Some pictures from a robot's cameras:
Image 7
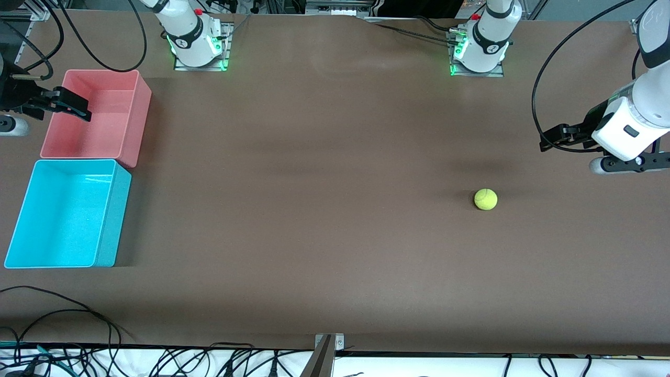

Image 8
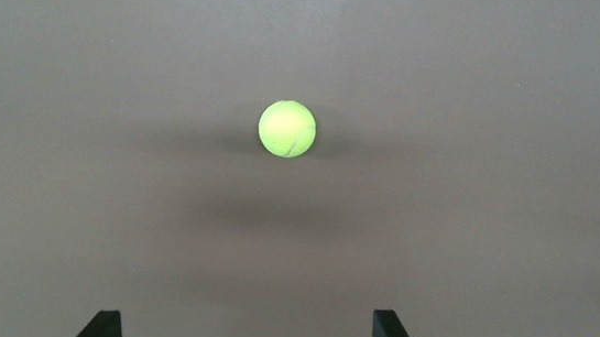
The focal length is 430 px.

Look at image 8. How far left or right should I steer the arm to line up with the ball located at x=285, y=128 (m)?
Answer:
Roughly 0.021 meters to the right for the ball located at x=285, y=128.
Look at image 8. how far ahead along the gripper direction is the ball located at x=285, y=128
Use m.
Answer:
Estimated 0.318 meters.
